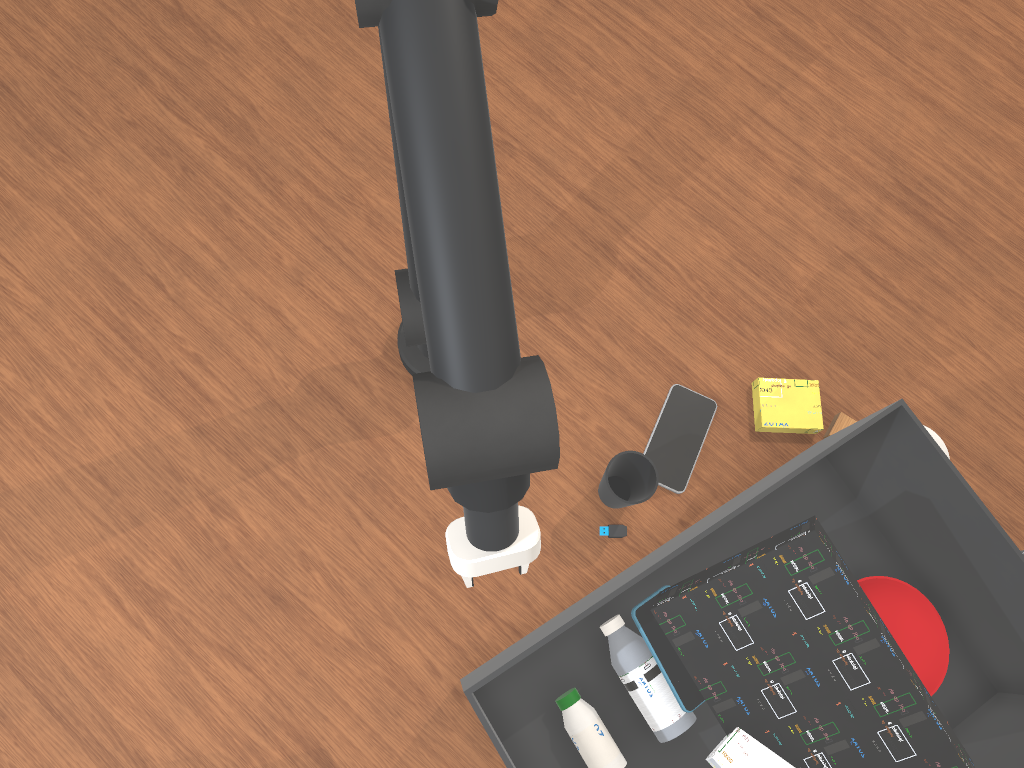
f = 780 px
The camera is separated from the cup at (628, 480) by 1076 mm.
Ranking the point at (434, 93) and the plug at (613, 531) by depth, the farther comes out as the plug at (613, 531).
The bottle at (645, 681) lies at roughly 955 mm from the camera.
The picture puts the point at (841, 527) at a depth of 1088 mm.
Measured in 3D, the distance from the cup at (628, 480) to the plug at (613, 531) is 73 mm.
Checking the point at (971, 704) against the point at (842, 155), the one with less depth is the point at (971, 704).
